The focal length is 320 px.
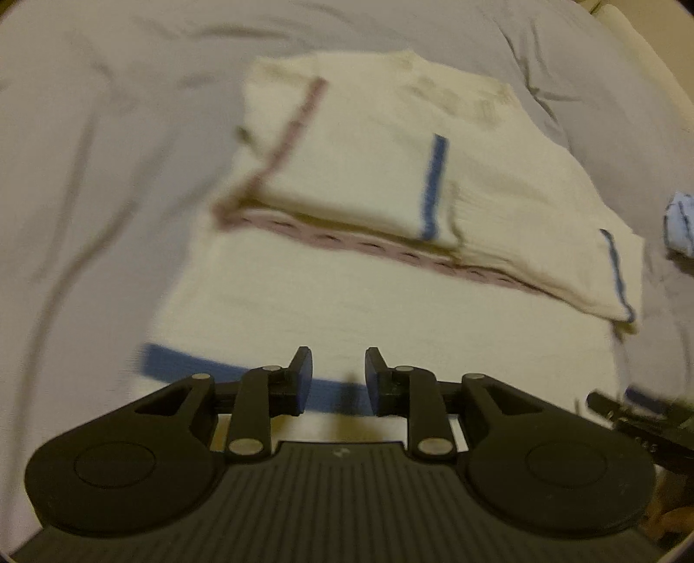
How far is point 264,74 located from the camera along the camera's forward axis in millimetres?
257

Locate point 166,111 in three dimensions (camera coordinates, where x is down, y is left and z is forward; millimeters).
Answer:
(-144, 147, 222)

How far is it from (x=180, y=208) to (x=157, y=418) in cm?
17.8

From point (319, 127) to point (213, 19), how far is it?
21.5 cm

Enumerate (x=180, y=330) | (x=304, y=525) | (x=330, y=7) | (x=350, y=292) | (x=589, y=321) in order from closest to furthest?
1. (x=304, y=525)
2. (x=180, y=330)
3. (x=350, y=292)
4. (x=589, y=321)
5. (x=330, y=7)

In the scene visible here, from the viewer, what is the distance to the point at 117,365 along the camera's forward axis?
16.6cm

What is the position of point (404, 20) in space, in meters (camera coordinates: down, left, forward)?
(-0.371, -0.091, 0.345)

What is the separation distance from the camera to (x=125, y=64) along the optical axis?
0.717 feet

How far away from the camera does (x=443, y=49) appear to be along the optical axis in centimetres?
34.4

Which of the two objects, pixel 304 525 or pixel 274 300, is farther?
pixel 274 300

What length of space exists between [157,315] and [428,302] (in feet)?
0.60

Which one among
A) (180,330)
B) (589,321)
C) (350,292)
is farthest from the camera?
(589,321)

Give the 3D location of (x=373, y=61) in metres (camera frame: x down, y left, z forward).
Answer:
(-0.242, -0.037, 0.299)

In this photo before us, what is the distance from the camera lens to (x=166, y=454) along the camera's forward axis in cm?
5.3

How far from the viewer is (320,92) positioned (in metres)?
0.27

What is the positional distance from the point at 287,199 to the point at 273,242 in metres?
0.04

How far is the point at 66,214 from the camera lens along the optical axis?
0.581 feet

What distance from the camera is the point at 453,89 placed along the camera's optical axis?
31.7cm

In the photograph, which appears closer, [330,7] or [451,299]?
[451,299]

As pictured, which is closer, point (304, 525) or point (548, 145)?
point (304, 525)

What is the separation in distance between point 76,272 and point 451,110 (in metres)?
0.38

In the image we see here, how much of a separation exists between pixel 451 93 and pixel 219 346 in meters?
0.35

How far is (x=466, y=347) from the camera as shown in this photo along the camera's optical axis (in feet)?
0.73
